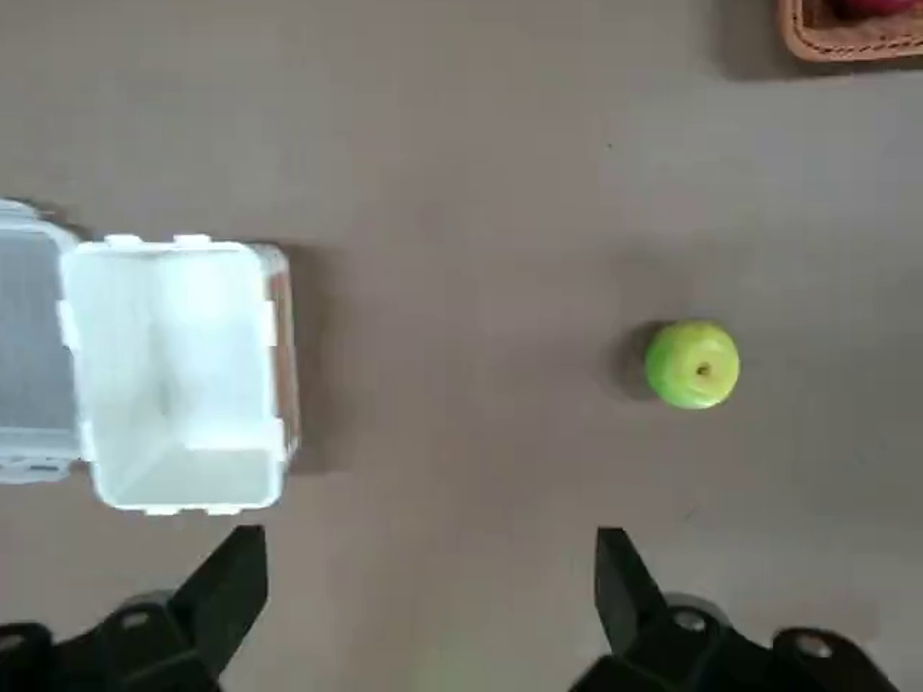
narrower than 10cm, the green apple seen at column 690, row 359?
yes
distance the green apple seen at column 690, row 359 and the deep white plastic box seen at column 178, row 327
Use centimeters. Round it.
47cm
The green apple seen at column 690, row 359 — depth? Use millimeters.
496mm
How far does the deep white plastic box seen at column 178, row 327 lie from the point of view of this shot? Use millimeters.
526mm
